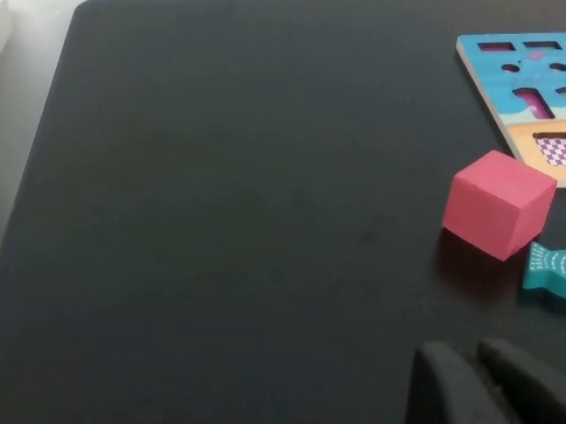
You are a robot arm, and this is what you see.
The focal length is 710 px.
Prompt: From where this photo was taken, how far away is the pink cube at pixel (500,200)?
[A] 30.6 centimeters
[B] 55.2 centimeters
Response: A

Prompt: need width of the pink cube at pixel (500,200)
[A] 4.5 centimeters
[B] 3.0 centimeters
Response: A

